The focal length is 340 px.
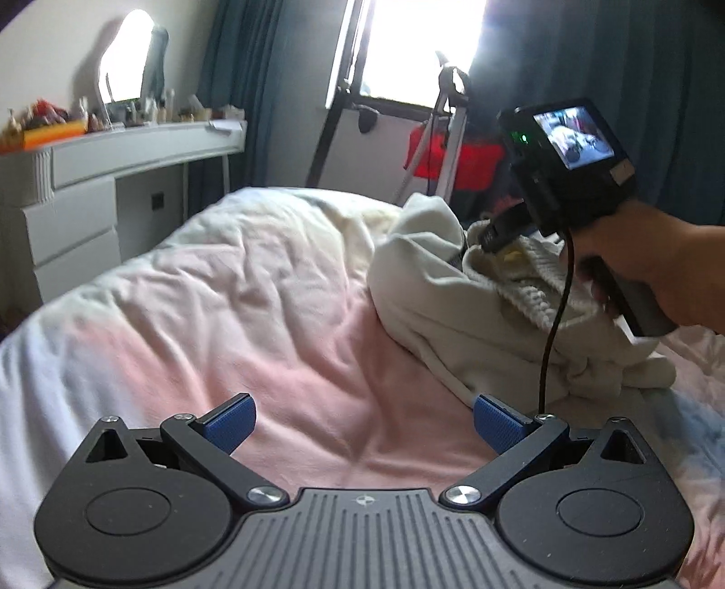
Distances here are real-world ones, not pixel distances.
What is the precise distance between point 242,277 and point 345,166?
142.6 centimetres

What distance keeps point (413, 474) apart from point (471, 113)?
4.906 feet

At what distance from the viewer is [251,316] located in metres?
0.279

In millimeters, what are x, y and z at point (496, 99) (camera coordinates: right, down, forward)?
(564, -948, 1174)

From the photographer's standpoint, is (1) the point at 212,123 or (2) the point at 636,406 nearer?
(2) the point at 636,406

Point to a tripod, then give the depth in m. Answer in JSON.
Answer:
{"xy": [454, 136], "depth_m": 0.921}

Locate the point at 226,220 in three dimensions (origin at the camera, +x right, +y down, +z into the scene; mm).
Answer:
(-193, -129, 415)

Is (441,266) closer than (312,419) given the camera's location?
No

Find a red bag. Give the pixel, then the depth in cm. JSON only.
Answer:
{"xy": [476, 163], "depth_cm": 107.9}

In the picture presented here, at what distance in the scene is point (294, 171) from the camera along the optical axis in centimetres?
161.9

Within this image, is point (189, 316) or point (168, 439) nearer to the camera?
point (168, 439)

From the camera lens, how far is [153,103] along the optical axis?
102.8cm

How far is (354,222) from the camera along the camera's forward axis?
0.462m

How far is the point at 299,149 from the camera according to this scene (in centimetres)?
156.3

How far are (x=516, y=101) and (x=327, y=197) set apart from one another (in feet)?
3.971

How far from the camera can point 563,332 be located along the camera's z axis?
0.241 meters

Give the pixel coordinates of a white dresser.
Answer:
(90, 190)

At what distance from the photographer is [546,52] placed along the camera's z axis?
0.988 metres

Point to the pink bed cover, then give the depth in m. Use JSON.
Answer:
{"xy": [253, 317], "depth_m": 0.279}

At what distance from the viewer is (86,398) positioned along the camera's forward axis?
0.157m

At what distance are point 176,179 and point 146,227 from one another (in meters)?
0.321
